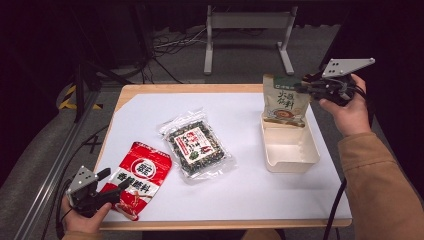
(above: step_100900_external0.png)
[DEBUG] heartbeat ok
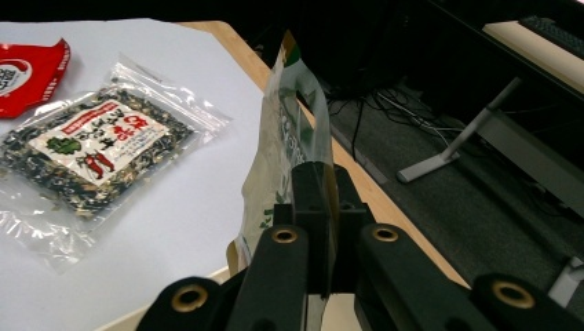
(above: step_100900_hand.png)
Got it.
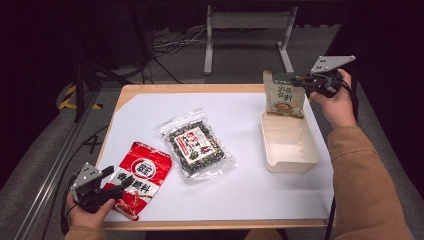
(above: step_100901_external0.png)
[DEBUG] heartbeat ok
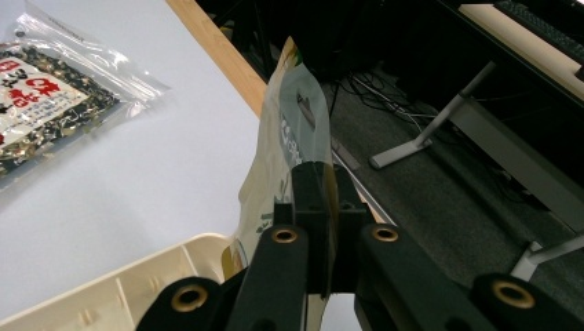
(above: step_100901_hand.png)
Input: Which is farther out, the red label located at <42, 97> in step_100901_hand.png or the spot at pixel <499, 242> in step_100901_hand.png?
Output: The spot at pixel <499, 242> in step_100901_hand.png.
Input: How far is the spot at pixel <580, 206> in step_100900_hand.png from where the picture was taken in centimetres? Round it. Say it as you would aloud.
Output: One hundred twenty-seven centimetres.
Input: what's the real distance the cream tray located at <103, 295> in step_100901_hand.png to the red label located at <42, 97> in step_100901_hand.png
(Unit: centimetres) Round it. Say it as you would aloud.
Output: Twenty-four centimetres.
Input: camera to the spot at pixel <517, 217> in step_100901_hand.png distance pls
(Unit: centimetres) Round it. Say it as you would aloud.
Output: One hundred sixty-one centimetres.
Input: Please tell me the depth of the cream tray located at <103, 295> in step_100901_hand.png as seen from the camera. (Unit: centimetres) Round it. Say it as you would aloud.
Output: Twenty-two centimetres.
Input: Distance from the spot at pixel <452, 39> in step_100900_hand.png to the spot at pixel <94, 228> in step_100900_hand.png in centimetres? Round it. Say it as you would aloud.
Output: Two hundred eight centimetres.
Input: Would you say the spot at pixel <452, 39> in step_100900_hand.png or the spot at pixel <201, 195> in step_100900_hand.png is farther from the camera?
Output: The spot at pixel <452, 39> in step_100900_hand.png.
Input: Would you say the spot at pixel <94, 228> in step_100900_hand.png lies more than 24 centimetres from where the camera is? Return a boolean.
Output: True
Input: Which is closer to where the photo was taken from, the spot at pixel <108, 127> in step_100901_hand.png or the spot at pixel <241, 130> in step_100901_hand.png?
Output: The spot at pixel <108, 127> in step_100901_hand.png.
